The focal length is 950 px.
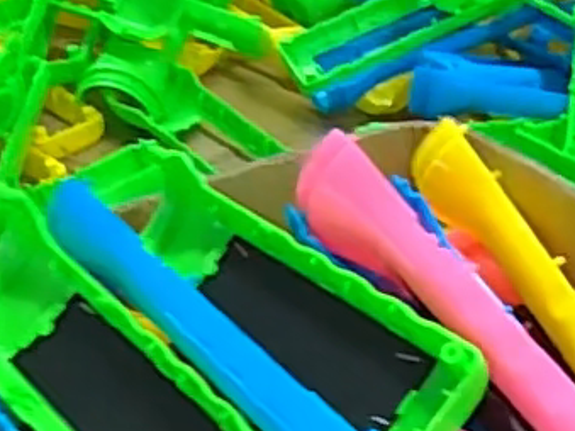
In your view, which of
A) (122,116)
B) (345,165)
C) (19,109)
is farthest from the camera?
(122,116)

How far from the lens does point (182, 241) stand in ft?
1.12

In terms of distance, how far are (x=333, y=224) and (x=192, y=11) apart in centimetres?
32.8

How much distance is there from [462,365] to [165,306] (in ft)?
0.30

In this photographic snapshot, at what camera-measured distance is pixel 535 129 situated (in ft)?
1.68

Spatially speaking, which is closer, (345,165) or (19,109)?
(345,165)

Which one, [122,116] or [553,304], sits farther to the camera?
[122,116]

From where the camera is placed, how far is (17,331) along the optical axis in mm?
310

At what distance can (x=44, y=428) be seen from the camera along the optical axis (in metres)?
0.27

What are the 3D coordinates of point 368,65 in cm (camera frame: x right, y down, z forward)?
(4.9, -8.8, 57.2)

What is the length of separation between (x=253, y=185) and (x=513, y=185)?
10.3 centimetres

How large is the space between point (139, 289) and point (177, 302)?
18 millimetres

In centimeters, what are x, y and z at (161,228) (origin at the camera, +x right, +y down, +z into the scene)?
(-4.5, 0.5, 35.2)

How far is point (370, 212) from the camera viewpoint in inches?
11.85

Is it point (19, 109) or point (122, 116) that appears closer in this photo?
point (19, 109)

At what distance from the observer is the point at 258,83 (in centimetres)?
63.9

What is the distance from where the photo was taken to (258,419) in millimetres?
251

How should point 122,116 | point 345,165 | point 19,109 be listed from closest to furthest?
point 345,165 → point 19,109 → point 122,116

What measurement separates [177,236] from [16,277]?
0.06 metres

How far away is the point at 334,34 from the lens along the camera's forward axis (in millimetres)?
596

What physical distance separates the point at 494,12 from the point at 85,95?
0.813ft

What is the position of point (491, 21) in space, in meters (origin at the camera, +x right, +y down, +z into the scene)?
(0.124, -0.117, 0.584)

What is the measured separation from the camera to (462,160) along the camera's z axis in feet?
1.11
